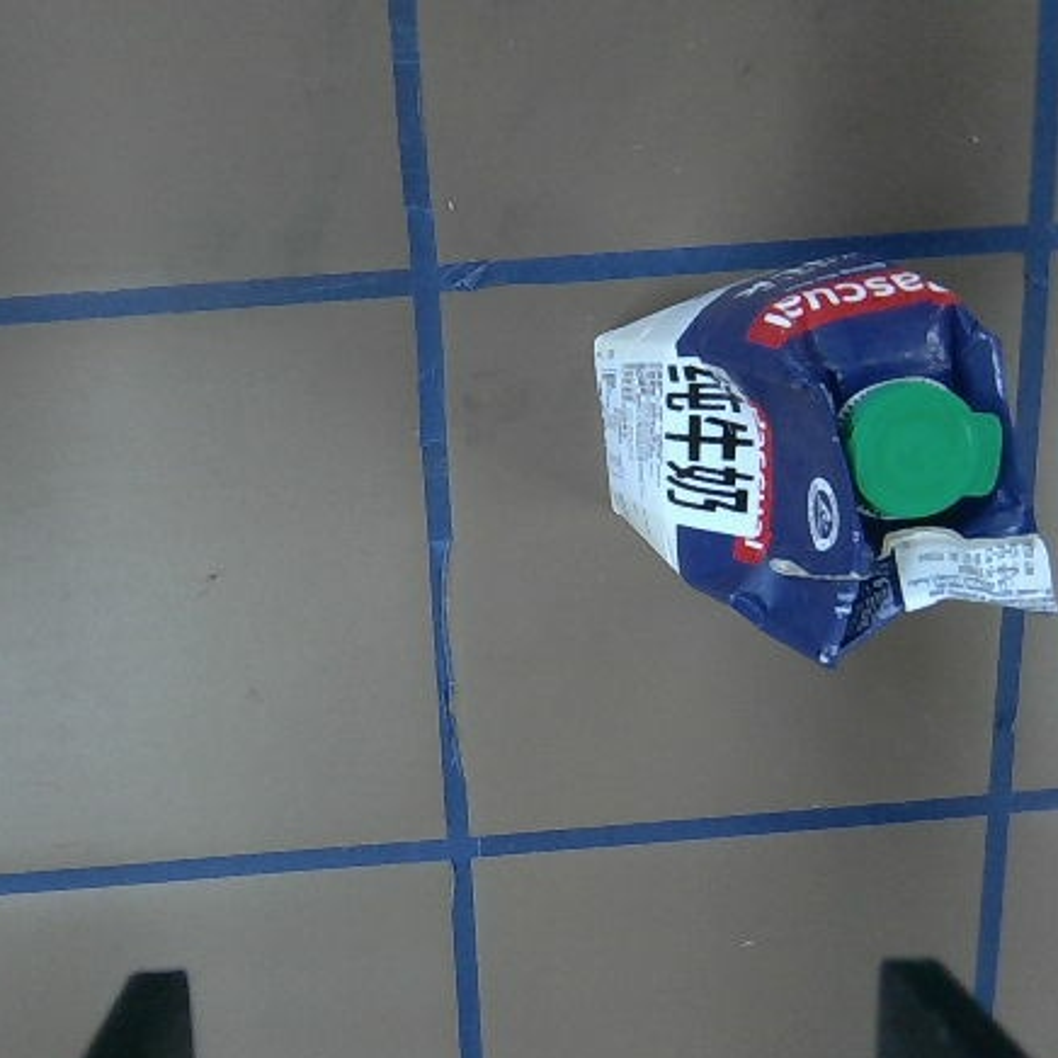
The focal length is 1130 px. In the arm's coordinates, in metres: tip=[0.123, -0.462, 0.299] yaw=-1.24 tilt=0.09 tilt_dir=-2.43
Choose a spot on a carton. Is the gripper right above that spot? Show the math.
Carton: at (806, 464)
Where the gripper would land: (448, 579)
Gap right in the picture: about 0.081 m
Gap up in the picture: about 0.061 m
Picture right, in the arm's axes = (cos(yaw), sin(yaw)) = (cos(-1.24), sin(-1.24)) = (0.325, -0.946)
Picture up, in the arm's axes = (-sin(yaw), cos(yaw)) = (0.946, 0.325)
Move = gap right * picture right + gap up * picture up = 0.081 * (0.325, -0.946) + 0.061 * (0.946, 0.325) = (0.084, -0.057) m
Target = tip + move = (0.123, -0.462) + (0.084, -0.057) = (0.207, -0.519) m
Distance to move = sqrt(0.084^2 + (-0.057)^2) = 0.102 m
Lined up (within 0.02 m)? 0.102 >= 0.02, so no
